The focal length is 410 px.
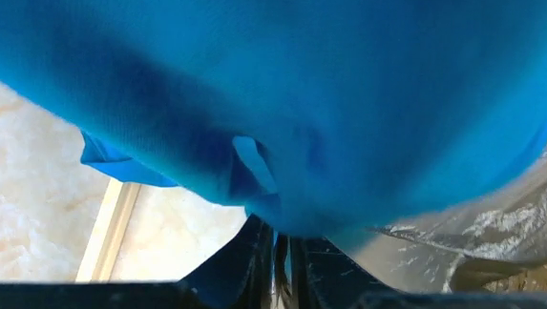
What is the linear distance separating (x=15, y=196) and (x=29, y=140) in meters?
0.059

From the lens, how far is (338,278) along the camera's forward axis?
0.265 feet

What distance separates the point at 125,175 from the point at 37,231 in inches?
5.08

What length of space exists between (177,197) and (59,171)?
127mm

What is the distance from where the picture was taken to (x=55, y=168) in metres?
0.424

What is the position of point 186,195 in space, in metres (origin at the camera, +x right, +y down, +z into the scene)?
(-0.085, 0.041, 0.407)

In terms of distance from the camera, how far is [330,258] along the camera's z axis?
93 millimetres

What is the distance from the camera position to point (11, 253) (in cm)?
41.2

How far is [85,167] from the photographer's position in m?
0.422

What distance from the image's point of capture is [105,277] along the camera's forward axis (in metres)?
0.390

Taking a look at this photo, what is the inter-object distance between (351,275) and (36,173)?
0.429m

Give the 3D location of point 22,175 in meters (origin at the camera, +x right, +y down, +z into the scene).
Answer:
(-0.258, 0.022, 0.425)

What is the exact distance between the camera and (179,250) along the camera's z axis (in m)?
0.401

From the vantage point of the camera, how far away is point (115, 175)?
36.6 cm

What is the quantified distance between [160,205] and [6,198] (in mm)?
162

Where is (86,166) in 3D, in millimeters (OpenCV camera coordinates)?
(-190, 12, 422)

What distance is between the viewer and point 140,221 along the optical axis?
0.408 metres

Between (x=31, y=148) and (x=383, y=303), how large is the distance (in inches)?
18.55
